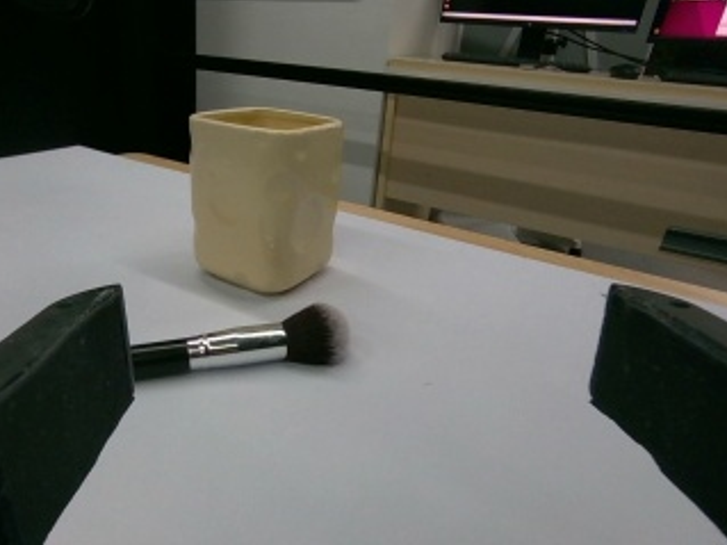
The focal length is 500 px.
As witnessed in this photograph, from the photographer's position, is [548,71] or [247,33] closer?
[548,71]

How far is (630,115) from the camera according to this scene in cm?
100.8

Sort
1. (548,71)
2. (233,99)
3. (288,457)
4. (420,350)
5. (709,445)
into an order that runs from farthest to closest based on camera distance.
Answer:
(233,99), (548,71), (420,350), (288,457), (709,445)

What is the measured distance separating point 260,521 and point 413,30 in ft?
5.34

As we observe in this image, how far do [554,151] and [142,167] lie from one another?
112.6 centimetres

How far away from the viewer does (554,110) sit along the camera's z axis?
3.447 ft

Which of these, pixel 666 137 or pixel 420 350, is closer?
pixel 420 350

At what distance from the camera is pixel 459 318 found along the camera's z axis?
1.112 feet

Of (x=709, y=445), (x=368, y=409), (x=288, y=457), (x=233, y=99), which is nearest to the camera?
(x=709, y=445)

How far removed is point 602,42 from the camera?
71.08 inches

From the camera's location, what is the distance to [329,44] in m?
1.48

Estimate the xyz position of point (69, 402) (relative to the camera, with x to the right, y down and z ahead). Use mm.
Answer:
(-42, 19, 67)

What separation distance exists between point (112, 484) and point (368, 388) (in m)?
0.13

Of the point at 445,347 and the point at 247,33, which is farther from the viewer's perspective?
the point at 247,33

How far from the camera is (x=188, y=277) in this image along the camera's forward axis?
1.136 ft

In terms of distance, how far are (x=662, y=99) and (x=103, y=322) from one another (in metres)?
1.33

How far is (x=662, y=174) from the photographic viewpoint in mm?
1288

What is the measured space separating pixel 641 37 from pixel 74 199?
1.68 meters

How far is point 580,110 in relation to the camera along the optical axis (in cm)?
103.2

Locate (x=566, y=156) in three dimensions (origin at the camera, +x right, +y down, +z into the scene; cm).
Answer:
(53.6, -31.0, 136.8)

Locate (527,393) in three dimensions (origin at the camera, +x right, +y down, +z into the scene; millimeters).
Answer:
(87, 65, 273)

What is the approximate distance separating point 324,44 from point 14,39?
0.87 metres

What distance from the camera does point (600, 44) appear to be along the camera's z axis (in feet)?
5.93
